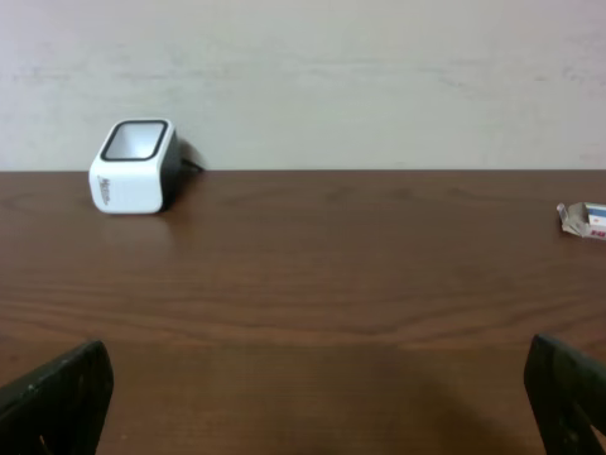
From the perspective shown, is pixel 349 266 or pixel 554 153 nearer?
pixel 349 266

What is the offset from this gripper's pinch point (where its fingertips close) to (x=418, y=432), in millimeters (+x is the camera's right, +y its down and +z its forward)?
(70, 94, 159)

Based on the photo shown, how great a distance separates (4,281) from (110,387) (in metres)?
0.395

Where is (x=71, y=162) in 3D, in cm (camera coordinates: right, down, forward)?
(-34.8, -9.8, 62.1)

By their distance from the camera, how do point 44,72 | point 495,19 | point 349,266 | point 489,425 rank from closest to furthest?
point 489,425 < point 349,266 < point 495,19 < point 44,72

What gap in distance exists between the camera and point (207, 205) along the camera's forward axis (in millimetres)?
524

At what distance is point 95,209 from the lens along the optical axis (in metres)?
0.528

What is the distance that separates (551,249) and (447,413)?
24.3 cm

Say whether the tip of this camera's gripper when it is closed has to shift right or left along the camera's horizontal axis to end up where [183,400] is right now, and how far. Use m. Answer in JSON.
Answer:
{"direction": "left", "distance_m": 0.084}

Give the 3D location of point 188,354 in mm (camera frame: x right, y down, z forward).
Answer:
(-88, 98, 317)

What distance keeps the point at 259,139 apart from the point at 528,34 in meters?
0.370

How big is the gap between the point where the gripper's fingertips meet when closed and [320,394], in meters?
0.203

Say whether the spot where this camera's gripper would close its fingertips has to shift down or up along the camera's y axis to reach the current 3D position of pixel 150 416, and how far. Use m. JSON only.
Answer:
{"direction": "down", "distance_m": 0.090}

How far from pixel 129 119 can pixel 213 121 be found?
0.120 m

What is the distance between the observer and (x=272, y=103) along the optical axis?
55.1 centimetres

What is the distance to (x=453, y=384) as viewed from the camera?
0.928 feet

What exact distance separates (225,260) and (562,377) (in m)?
0.365

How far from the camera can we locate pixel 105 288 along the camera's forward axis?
388 millimetres

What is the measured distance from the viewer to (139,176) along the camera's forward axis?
0.467 m

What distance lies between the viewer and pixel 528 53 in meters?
0.507

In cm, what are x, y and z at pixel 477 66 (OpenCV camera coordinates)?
(22.5, -20.7, 51.8)

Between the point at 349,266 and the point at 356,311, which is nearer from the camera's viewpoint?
the point at 356,311

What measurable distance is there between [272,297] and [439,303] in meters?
0.148

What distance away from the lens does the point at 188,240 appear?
17.88 inches

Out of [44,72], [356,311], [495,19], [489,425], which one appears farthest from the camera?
[44,72]

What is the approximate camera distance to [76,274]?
1.342 ft

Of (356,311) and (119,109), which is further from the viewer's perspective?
(119,109)
